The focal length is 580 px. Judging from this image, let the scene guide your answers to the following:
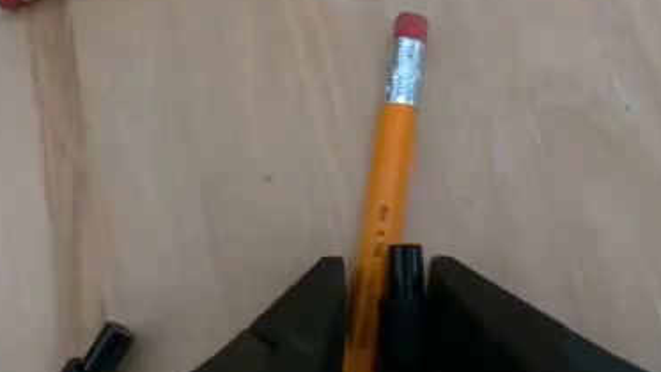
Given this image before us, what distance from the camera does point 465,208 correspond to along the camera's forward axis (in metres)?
0.110

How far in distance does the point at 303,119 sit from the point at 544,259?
0.054m

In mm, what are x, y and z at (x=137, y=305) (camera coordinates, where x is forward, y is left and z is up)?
(110, 37, -23)

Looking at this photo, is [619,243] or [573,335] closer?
[573,335]

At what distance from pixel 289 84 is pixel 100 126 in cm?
4.0

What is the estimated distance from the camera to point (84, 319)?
4.32 inches

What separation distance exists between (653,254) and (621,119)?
27 mm

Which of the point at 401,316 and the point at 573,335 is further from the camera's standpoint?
the point at 401,316

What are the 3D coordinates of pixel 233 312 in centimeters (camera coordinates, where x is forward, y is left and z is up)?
(10.9, 1.8, -2.4)

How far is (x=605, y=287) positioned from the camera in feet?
0.349

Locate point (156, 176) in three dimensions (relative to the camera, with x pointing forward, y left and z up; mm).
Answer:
(114, 35, 2)

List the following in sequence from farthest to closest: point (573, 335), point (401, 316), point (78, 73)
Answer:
point (78, 73)
point (401, 316)
point (573, 335)

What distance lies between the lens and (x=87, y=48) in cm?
12.0

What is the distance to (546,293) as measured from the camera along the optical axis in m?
0.107

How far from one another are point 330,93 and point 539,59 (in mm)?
43

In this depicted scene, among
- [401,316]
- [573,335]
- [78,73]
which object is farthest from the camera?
[78,73]

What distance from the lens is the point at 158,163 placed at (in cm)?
11.5

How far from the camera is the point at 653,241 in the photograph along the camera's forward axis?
0.352 feet

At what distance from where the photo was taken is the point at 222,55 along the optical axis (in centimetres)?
11.8

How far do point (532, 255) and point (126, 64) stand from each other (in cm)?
9.0

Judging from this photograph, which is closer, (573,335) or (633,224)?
(573,335)

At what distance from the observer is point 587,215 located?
0.357ft

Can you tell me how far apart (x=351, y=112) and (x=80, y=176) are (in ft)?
0.185
